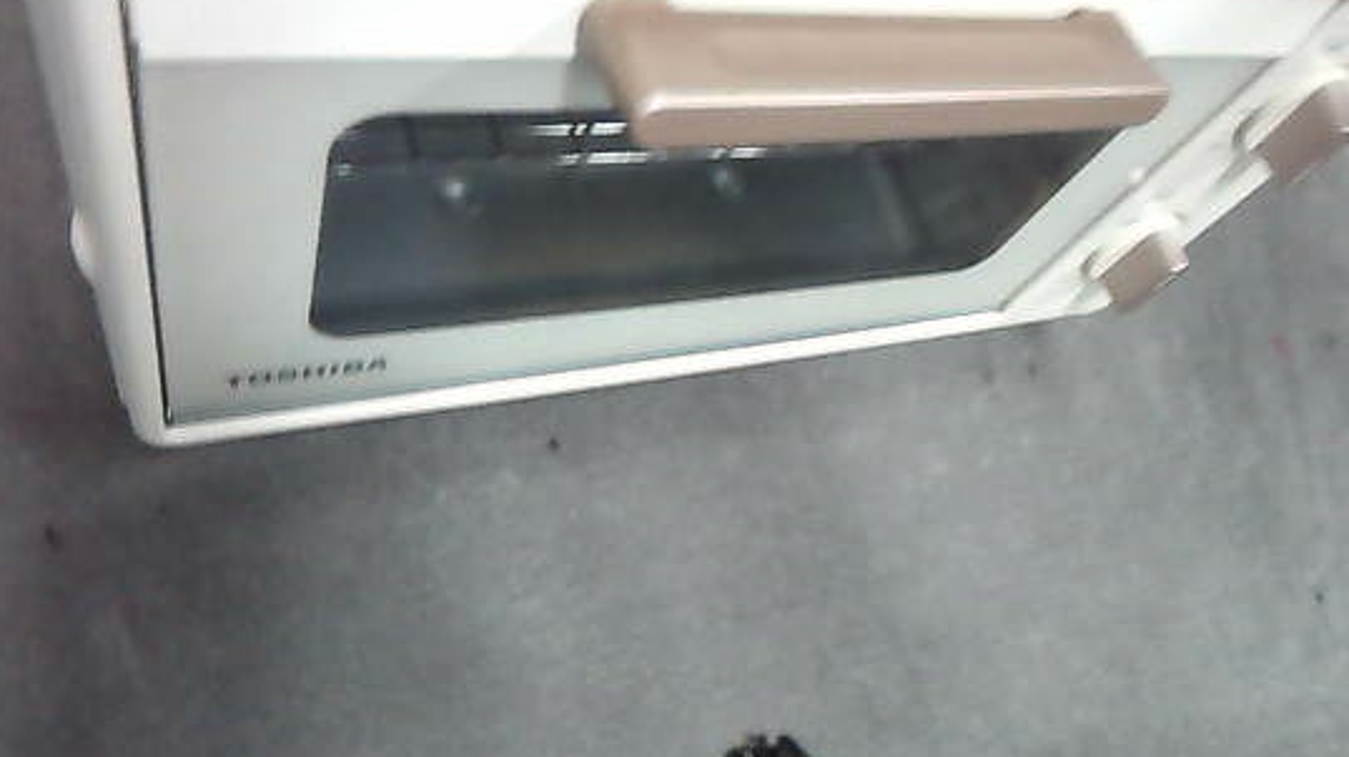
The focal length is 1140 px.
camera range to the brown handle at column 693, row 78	21cm.
